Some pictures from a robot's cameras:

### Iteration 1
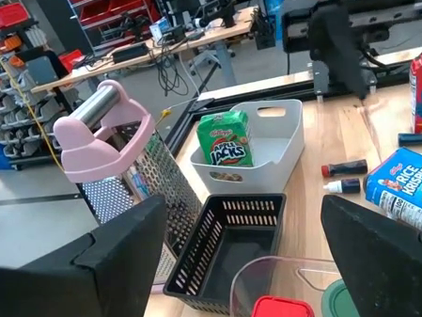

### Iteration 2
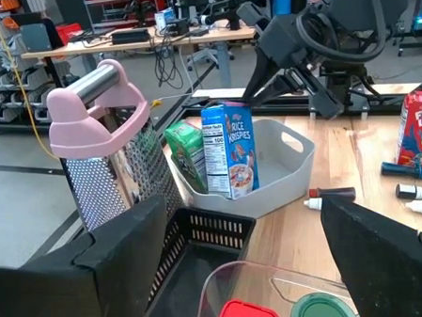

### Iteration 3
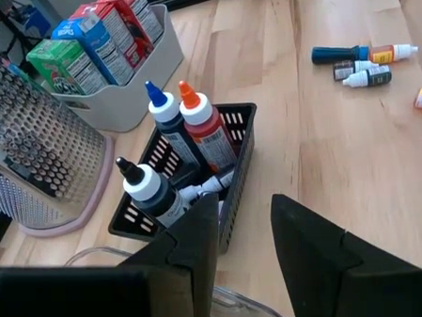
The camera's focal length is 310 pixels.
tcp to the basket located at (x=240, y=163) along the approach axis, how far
About 16.1 cm, forward only.
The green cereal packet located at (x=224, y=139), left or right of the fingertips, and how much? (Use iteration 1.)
Maybe 0.3 cm left.
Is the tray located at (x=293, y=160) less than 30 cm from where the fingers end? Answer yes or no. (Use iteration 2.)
no
